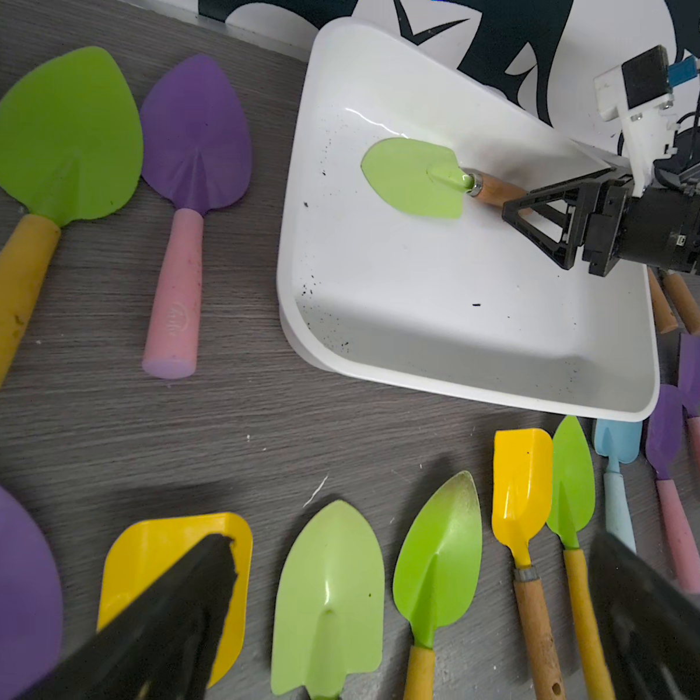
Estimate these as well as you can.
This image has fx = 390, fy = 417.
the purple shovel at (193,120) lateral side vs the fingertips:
left
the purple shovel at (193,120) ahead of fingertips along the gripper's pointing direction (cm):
24.4
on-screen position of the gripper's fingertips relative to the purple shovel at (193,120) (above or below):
below
